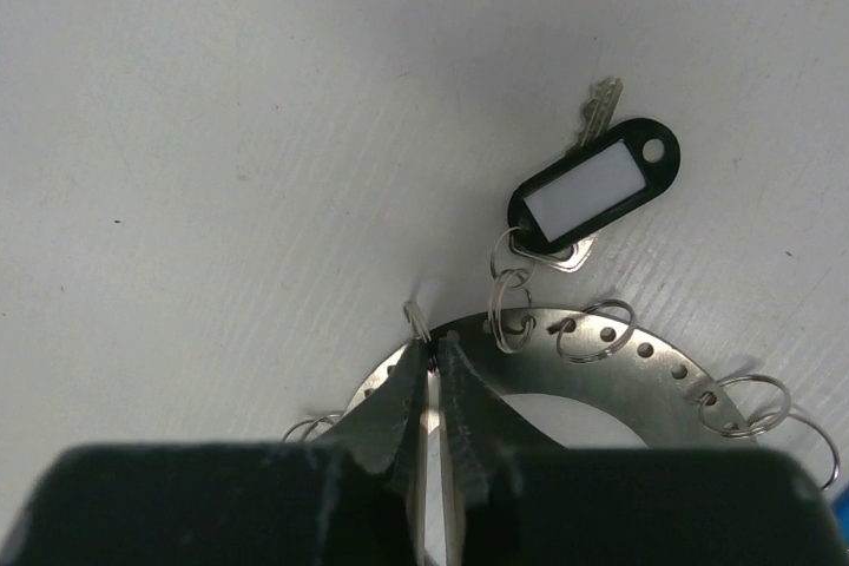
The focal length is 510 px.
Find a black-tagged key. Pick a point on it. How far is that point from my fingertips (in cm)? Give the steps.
Where the fingertips would meet: at (433, 348), depth ≈ 14.9 cm
Black-tagged key: at (616, 173), depth ≈ 14.4 cm
Ahead = object depth - fingertip depth = 14.4 - 14.9 = -0.5 cm
Right of the fingertips ≈ 5.2 cm
Down from the fingertips ≈ -5.0 cm
Distance = √(ahead² + right² + down²) = √((-0.5)² + 5.2² + (-5.0)²) = 7.2 cm
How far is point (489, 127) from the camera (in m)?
0.148
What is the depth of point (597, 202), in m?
0.146
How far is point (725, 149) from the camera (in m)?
0.139
